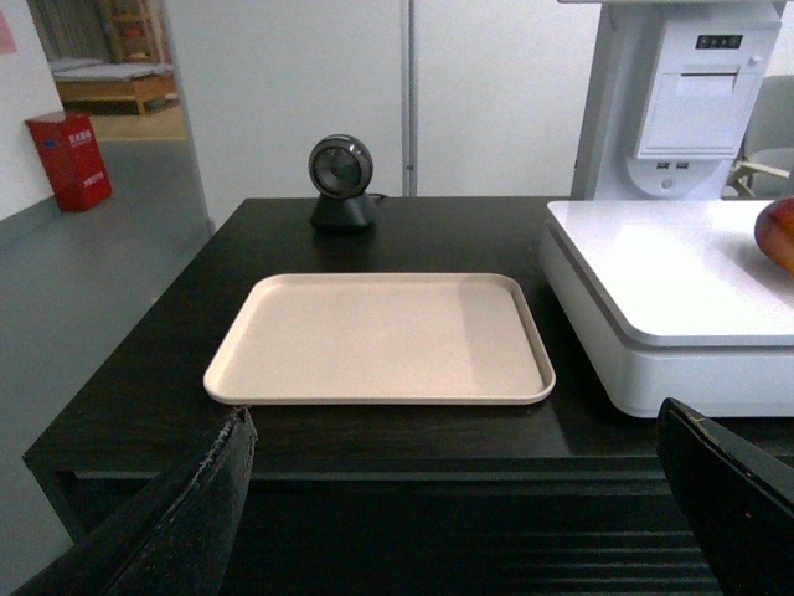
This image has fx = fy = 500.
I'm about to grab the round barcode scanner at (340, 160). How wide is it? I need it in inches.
I'd say 3.1 in.
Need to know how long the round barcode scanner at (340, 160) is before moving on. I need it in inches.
About 5.3 in, I think.
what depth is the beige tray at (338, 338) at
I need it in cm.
Depth: 49.7 cm.
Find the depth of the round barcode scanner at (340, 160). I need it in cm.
Looks like 69.6 cm.
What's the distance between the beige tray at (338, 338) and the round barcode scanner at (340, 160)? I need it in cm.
approx 30.9 cm
